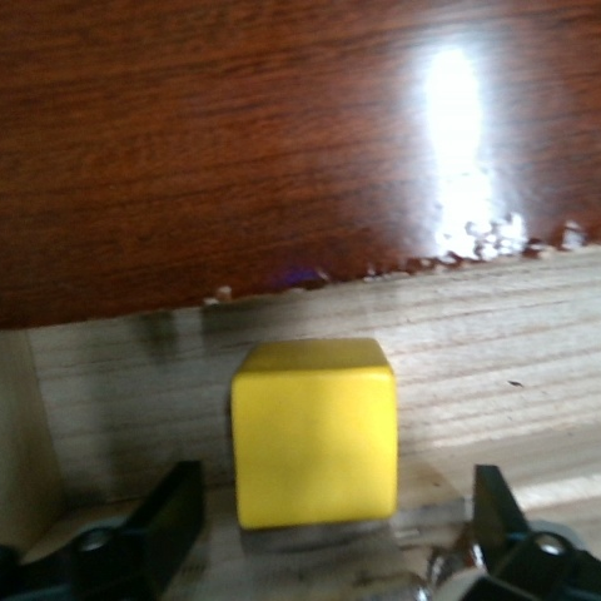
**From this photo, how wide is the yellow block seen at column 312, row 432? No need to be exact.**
51 millimetres

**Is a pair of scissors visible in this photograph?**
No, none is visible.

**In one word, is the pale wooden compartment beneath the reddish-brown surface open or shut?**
Open

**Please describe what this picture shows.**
A yellow block rests inside a pale wooden compartment below a glossy reddish-brown wooden surface, with dark gripper fingers visible at the lower edge.

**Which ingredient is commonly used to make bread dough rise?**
Yeast

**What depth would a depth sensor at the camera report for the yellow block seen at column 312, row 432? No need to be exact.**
154 millimetres

